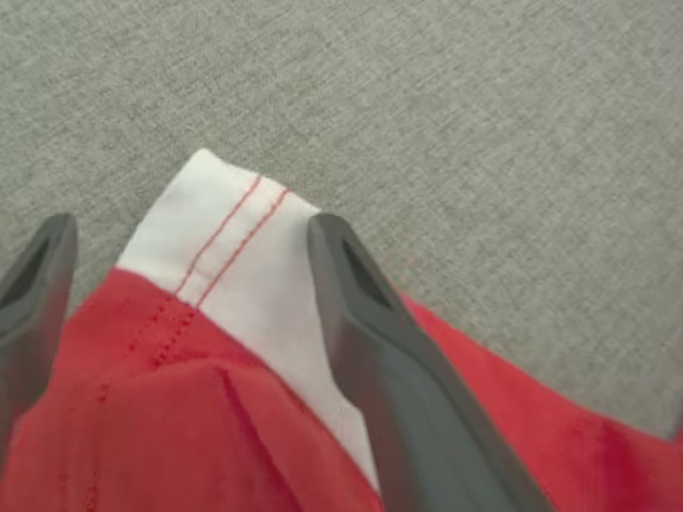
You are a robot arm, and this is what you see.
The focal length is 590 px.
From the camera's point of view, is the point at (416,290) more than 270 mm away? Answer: nope
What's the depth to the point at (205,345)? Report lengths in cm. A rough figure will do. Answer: roughly 11 cm
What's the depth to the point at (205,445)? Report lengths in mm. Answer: roughly 103 mm
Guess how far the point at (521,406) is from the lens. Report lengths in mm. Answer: roughly 126 mm
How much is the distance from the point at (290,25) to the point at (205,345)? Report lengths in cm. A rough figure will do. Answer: roughly 8 cm
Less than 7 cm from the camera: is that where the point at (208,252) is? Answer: nope
